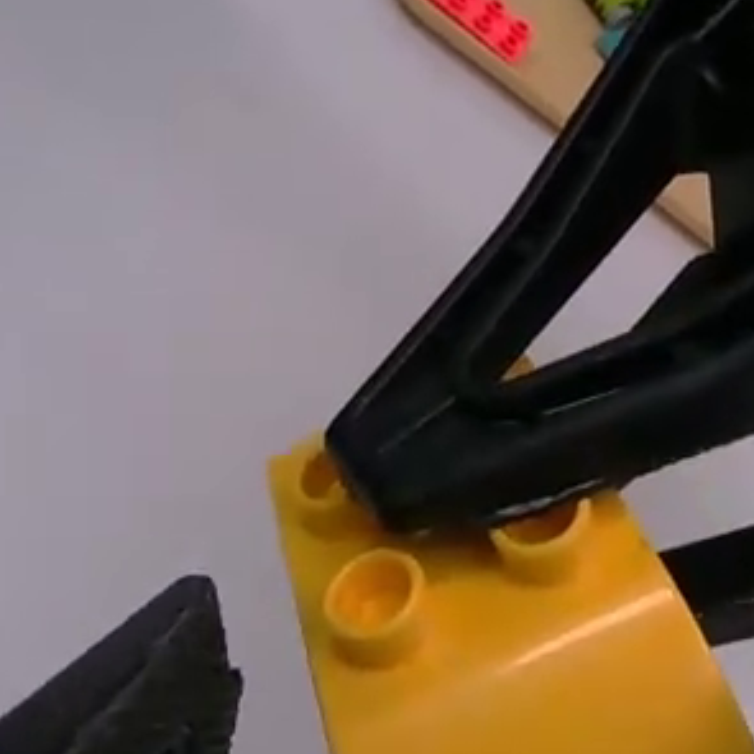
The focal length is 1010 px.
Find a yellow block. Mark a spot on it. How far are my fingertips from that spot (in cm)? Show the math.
Where the fingertips would meet: at (506, 629), depth ≈ 9.5 cm
Yellow block: at (548, 737), depth ≈ 7.9 cm
Ahead = object depth − fingertip depth = 7.9 − 9.5 = -1.6 cm
Right of the fingertips ≈ 0.3 cm
Down from the fingertips ≈ 0.3 cm
Distance = √(ahead² + right² + down²) = √((-1.6)² + 0.3² + 0.3²) = 1.7 cm
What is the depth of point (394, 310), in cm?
38.4
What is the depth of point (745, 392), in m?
0.088
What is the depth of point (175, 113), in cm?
37.2
